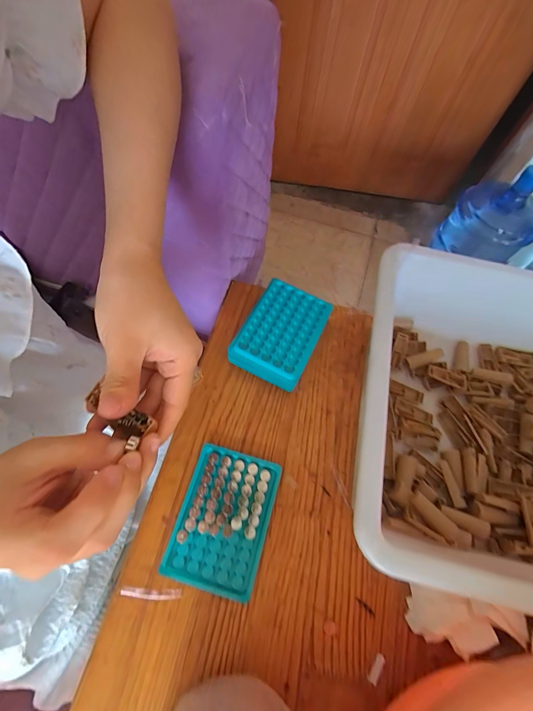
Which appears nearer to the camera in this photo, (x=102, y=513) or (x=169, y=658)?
(x=102, y=513)

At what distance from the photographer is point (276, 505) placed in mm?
336

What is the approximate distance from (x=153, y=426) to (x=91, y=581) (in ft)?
0.878

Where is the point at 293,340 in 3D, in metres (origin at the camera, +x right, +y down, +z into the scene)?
(0.034, -0.019, 0.379)

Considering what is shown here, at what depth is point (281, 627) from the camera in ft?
0.964

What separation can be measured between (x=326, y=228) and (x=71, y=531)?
1243 millimetres

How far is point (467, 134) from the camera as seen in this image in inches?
38.01

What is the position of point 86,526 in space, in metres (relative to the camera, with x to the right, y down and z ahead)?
(-0.080, 0.076, 0.133)

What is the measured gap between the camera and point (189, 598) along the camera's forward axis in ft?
0.978

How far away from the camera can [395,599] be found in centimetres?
30.3

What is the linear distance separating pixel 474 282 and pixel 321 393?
224 mm

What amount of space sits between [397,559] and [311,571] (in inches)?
5.25

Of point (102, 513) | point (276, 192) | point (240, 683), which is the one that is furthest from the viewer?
point (276, 192)

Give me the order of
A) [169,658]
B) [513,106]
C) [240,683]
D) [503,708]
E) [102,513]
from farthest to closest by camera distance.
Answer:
[513,106] → [169,658] → [240,683] → [503,708] → [102,513]

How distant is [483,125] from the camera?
0.924m

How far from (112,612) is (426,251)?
493 mm

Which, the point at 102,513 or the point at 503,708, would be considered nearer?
the point at 102,513

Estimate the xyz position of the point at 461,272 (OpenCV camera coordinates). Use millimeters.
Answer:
(225, -95, 345)

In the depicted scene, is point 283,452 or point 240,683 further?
point 283,452

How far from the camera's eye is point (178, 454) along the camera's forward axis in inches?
13.84

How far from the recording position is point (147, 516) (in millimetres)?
328

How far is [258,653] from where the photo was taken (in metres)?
0.285

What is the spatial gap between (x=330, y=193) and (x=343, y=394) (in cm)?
119.4
